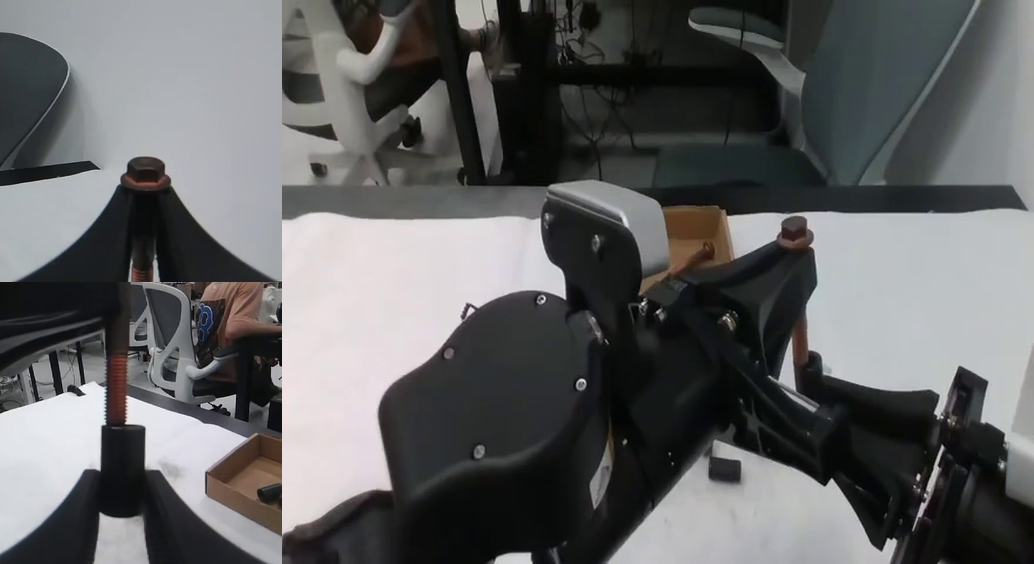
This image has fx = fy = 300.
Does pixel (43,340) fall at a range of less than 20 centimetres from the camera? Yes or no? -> Yes.
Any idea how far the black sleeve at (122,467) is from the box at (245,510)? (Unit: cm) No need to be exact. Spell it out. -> Thirty-six centimetres.
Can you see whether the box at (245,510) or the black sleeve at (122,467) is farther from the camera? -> The box.
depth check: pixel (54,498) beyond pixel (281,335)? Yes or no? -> No.
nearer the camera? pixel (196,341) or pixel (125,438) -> Pixel (125,438).
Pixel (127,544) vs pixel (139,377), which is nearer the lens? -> Pixel (127,544).
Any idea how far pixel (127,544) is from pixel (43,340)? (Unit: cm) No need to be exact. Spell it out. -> Thirty-three centimetres.
